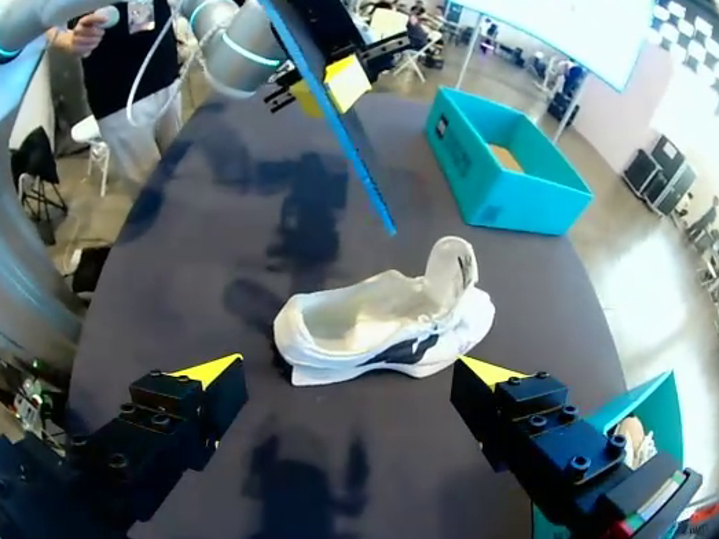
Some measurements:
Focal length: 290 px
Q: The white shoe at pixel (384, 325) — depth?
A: Approx. 12.9 inches
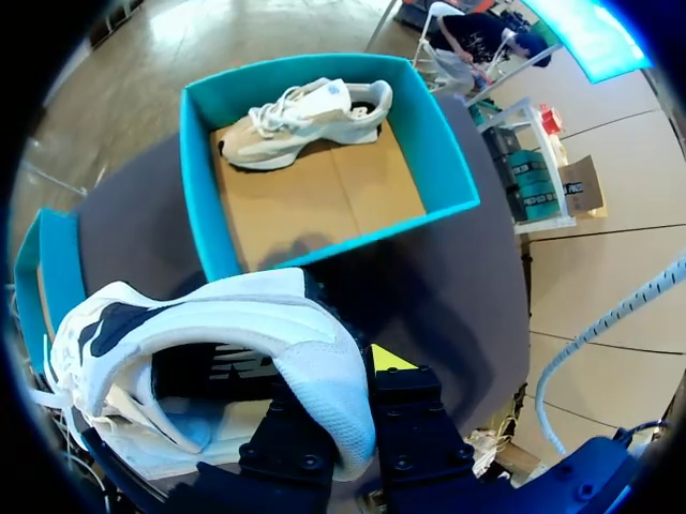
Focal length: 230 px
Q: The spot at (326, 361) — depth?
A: Approx. 2.8 inches
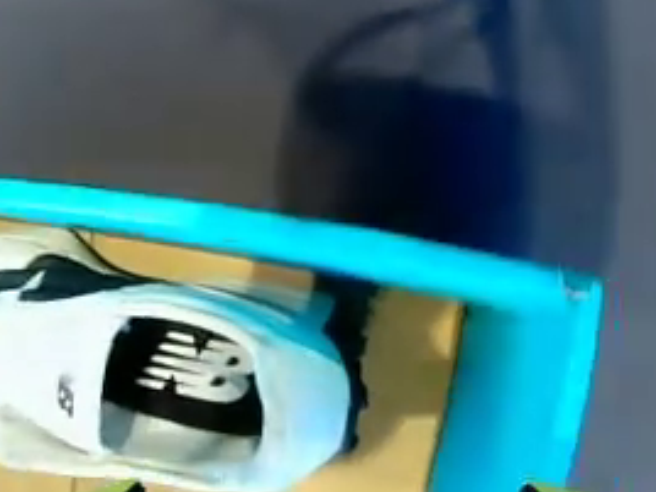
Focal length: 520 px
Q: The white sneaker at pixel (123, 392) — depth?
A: Approx. 8.9 inches
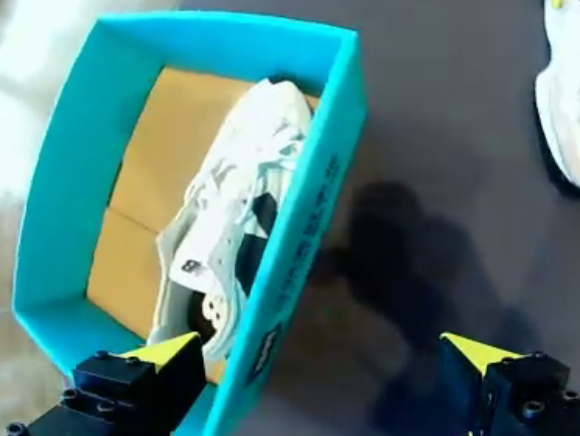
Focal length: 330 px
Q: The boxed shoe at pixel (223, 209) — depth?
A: Approx. 10.2 inches
